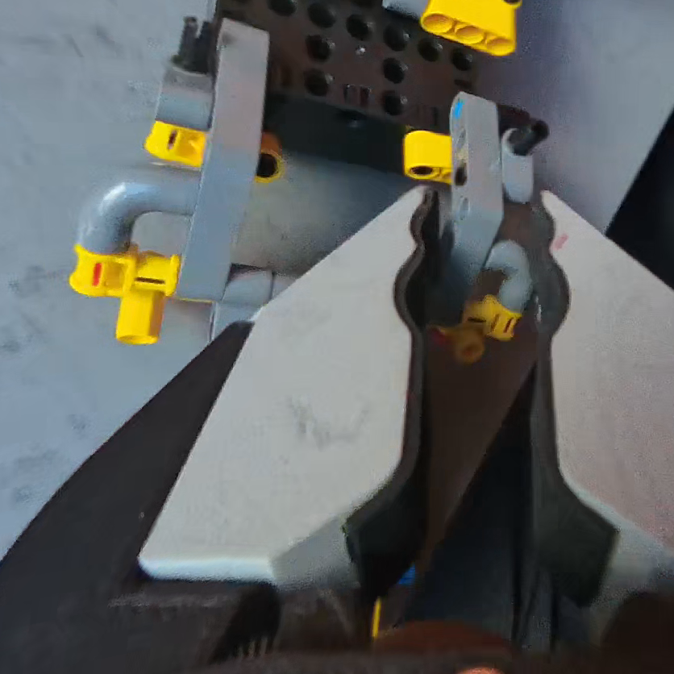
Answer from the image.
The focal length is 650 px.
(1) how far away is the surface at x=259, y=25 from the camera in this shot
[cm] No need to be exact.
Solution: The depth is 12 centimeters.
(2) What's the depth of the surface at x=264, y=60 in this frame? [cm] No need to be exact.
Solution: 11 centimeters or so.
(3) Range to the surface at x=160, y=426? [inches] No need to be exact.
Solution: It's roughly 3 inches from the lens.
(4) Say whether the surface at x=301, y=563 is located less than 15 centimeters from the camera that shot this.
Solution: Yes.
